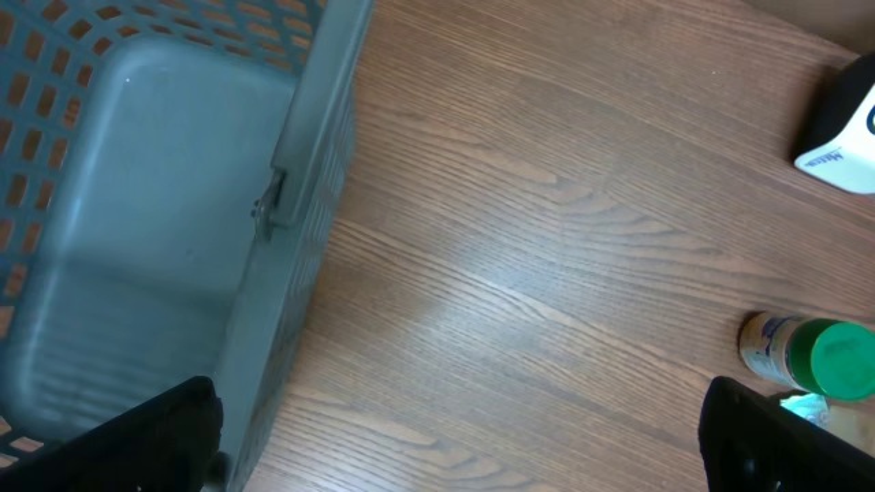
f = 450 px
Q1. For a robot that picked up the round lid, which way would it carry it to reach the basket at (178, 116), left or right in the frame? Format: JSON
A1. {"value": "left"}

Q2. Assuming the basket at (178, 116) stays put, should the round lid be carried down or up in the picture to reach it? Format: JSON
A2. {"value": "up"}

